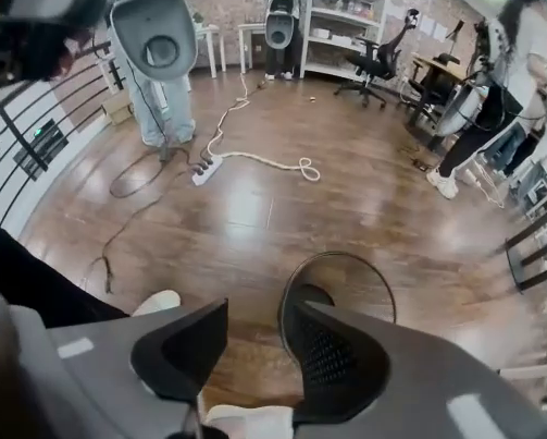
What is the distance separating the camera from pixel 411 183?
31.42 inches

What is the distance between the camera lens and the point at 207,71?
203.1 cm

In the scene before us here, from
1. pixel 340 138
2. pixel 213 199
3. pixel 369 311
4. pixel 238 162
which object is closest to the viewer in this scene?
pixel 369 311

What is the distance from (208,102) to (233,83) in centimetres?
66.1

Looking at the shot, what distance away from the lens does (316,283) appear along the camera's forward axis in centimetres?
49.1

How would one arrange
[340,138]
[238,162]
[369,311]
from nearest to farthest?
[369,311]
[238,162]
[340,138]

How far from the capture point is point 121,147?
0.863 meters

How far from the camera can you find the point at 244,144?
2.797ft

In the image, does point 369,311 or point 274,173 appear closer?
point 369,311

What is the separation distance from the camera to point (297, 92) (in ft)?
4.699

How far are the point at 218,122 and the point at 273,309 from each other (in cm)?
113.9

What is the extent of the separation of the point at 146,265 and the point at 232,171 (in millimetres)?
528

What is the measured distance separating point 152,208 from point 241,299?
0.530 metres

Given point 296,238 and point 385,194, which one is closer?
point 296,238

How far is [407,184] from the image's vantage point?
787 mm

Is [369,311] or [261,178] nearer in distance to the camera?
[369,311]

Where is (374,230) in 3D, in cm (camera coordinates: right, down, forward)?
(40.6, 4.3, 60.8)

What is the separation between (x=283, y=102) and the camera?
122.7 centimetres

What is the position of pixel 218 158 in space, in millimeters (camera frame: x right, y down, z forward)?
(-267, -298, 747)

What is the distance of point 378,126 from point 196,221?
5.030 feet

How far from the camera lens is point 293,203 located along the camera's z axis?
2.135 feet

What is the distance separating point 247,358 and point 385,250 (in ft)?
1.958

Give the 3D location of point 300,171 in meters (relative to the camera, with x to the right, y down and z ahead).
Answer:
(0.129, -0.224, 0.754)
